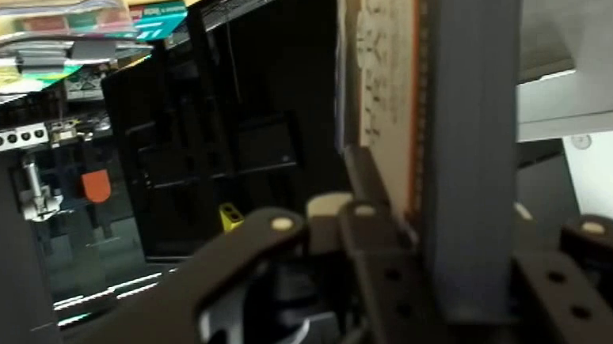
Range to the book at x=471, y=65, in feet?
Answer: 0.3
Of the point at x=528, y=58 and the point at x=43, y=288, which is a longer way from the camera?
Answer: point at x=43, y=288
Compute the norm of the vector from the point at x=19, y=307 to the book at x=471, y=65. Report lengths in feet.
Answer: 18.1
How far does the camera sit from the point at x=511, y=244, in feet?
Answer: 0.3
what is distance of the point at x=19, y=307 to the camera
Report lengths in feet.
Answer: 16.1
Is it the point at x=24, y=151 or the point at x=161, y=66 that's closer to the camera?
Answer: point at x=161, y=66
